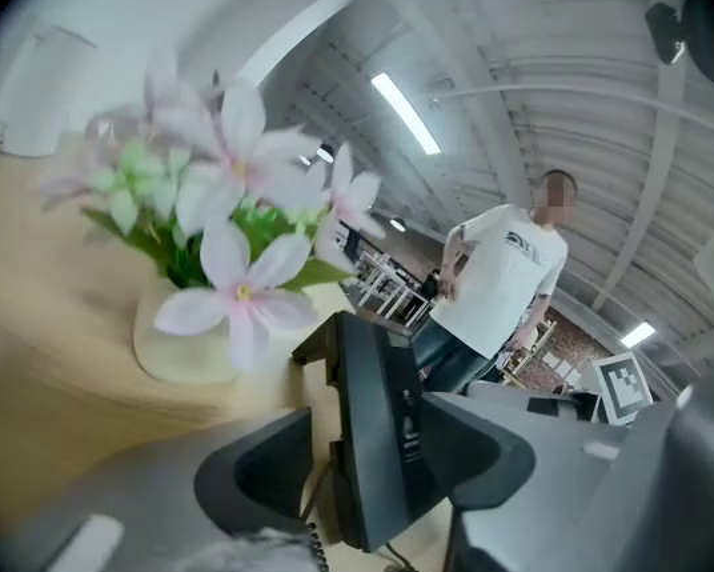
At what distance from the camera does pixel (441, 126) appear (metres)? No need to be exact. About 2.4 m.
How far off is pixel (494, 216) from pixel (377, 130) (metres)? No need to be exact. About 3.9 m apart.
What's the spatial distance between pixel (454, 167) and pixel (505, 318) (metres)? No need to be exact. They're about 3.4 m apart.
Let me know the depth of pixel (377, 130). In metres, please. No need to be exact. Estimated at 3.5 m.
Looking at this photo, what's the depth of pixel (465, 146) (metres)? No need to be exact. Maybe 2.4 m.
depth from camera for pixel (454, 167)
In metres, please. No need to be exact. 3.1 m from the camera.
What's the camera depth reading for pixel (534, 387) (metres)? No need to be exact. Approximately 2.9 m.
